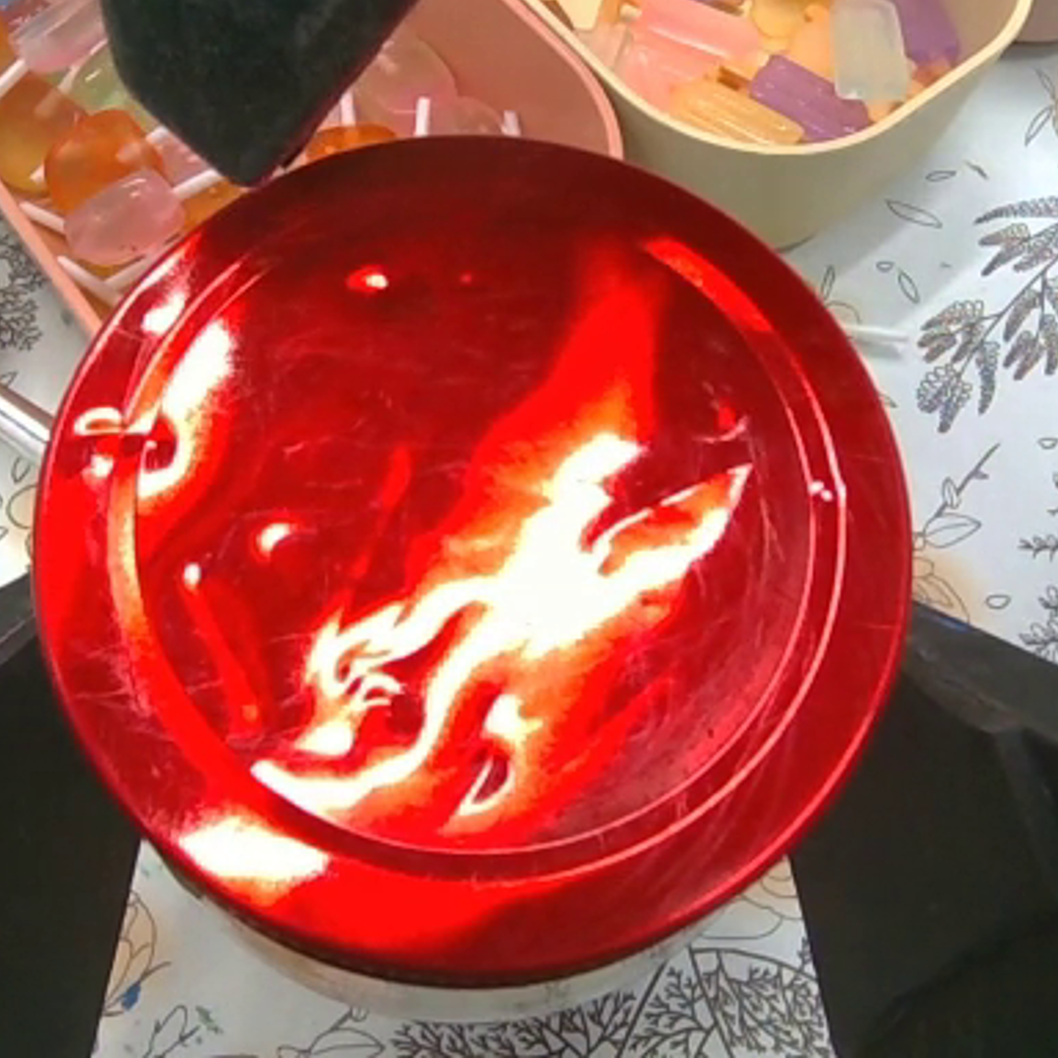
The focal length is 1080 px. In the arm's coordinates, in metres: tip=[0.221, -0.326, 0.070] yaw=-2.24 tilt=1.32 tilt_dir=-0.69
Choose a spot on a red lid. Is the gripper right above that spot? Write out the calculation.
Red lid: pixel (472, 549)
Spot straight below the gripper: (461, 537)
Offset right in the picture ≈ -0.002 m
Offset up in the picture ≈ -0.022 m
Picture right, in the arm's axes = (cos(yaw), sin(yaw)) = (cos(-2.24), sin(-2.24)) = (-0.620, -0.784)
Picture up, in the arm's axes = (-sin(yaw), cos(yaw)) = (0.784, -0.620)
Move = offset right × picture right + offset up × picture up = -0.002 × (-0.620, -0.784) + (-0.022) × (0.784, -0.620) = (-0.016, 0.015) m
Target = tip + move = (0.221, -0.326) + (-0.016, 0.015) = (0.205, -0.311) m
Distance to move = √((-0.016)² + 0.015²) = 0.022 m
Lined up (within 0.02 m)? 0.022 ≥ 0.02, so no
